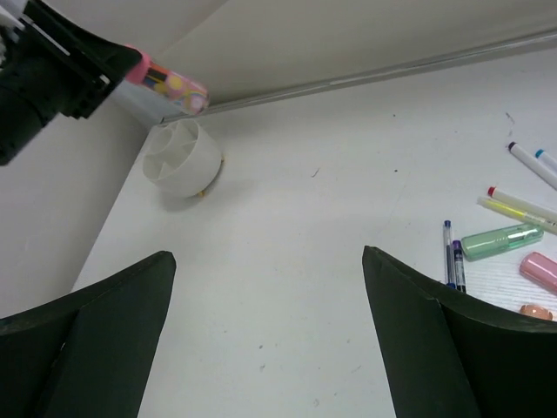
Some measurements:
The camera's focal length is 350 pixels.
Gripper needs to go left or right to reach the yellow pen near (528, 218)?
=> Confirmed: right.
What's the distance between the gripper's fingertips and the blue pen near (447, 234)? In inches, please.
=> Around 14.3 inches, I'd say.
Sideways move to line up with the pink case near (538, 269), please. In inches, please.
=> Roughly 11.2 inches right for the pink case near (538, 269).
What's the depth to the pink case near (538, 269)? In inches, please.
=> It's 14.4 inches away.
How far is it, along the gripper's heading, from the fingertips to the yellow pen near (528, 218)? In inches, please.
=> 6.6 inches in the pointing direction.
